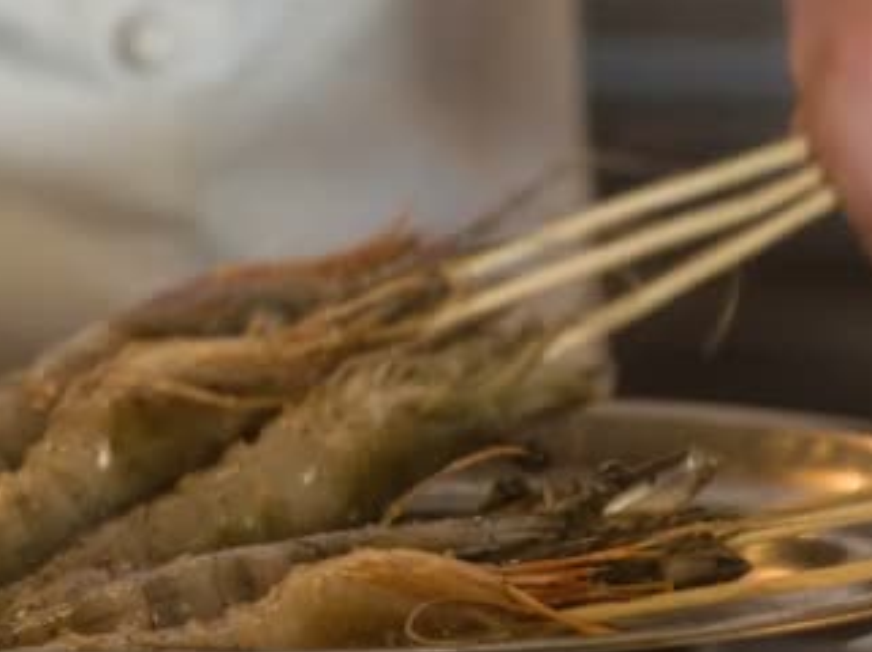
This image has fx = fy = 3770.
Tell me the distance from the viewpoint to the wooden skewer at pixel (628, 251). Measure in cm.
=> 68.1cm
